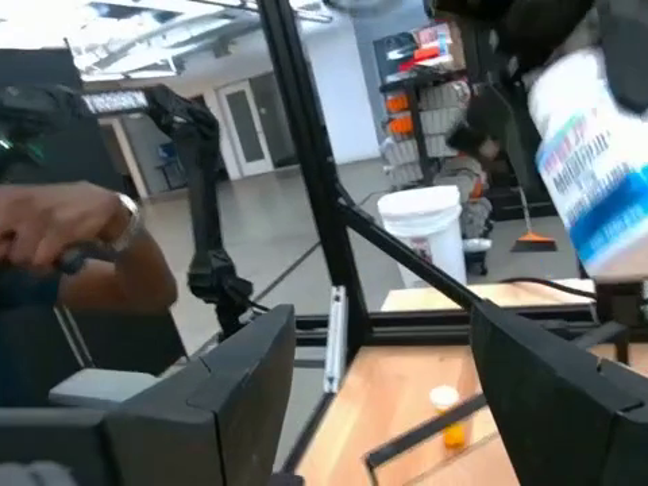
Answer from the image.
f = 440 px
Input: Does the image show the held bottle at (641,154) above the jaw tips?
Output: Yes.
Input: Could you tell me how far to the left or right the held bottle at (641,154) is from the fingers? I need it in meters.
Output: It comes to 0.089 meters right.
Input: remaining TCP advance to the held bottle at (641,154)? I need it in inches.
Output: 1.9 inches along the approach axis.
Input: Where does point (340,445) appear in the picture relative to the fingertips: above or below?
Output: In the picture, point (340,445) is below the fingertips.
